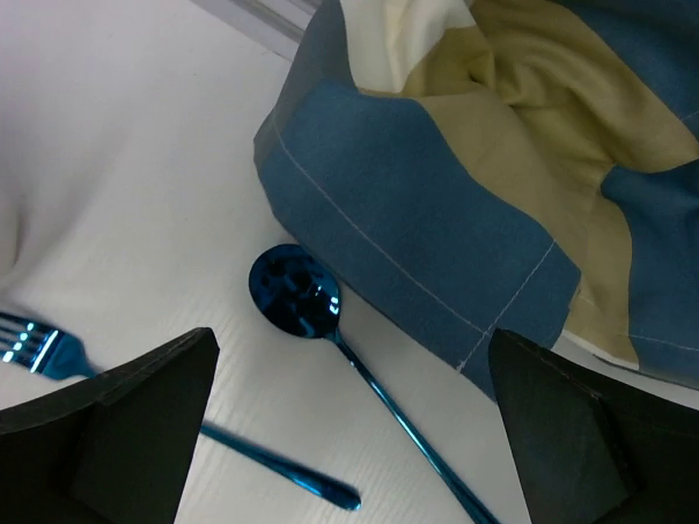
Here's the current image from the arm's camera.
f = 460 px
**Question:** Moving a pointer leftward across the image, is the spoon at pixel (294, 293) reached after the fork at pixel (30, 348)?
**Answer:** no

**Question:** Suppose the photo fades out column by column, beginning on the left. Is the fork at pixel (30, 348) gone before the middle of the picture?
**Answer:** yes

